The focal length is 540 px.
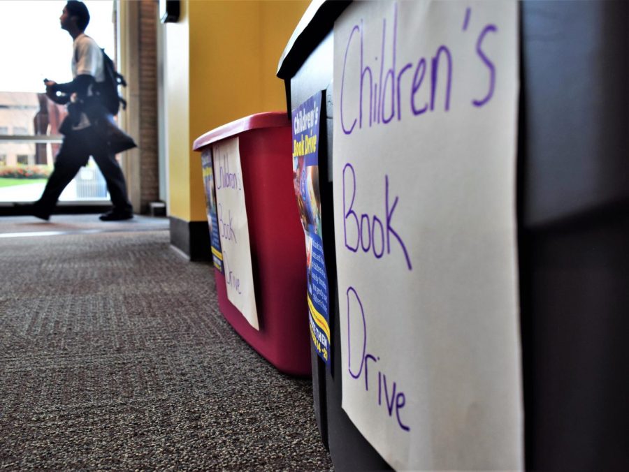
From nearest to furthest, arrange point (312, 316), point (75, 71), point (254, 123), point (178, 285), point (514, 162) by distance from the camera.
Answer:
point (514, 162)
point (312, 316)
point (254, 123)
point (178, 285)
point (75, 71)

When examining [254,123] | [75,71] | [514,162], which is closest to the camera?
[514,162]

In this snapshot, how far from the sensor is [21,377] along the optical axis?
38.6 inches

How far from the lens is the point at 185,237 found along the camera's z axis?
2.49 metres

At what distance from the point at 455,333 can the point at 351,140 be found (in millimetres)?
189

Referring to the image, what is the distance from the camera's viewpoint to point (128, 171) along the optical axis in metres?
5.70

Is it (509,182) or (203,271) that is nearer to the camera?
(509,182)

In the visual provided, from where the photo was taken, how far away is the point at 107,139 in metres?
4.36

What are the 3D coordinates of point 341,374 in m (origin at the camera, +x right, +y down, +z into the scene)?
(0.03, 0.15, 0.57)

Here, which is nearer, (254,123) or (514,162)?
(514,162)

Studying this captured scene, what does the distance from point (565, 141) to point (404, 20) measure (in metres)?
0.14

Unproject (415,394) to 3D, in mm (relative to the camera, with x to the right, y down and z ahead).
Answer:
(73, 115, 388)

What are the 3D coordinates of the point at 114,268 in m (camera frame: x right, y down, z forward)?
(-0.81, 0.13, 2.18)

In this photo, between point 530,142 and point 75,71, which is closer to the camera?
point 530,142

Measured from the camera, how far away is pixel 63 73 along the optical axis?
19.1ft

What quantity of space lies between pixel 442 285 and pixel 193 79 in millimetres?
2227

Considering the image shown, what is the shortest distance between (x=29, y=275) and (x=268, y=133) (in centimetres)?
148

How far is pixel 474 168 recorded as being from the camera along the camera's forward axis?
0.31m

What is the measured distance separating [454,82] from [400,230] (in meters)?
0.11

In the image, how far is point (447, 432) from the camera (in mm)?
358

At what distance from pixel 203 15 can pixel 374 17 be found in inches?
85.3

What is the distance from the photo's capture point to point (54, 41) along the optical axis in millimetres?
5746

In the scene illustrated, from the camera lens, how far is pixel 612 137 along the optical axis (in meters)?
0.28
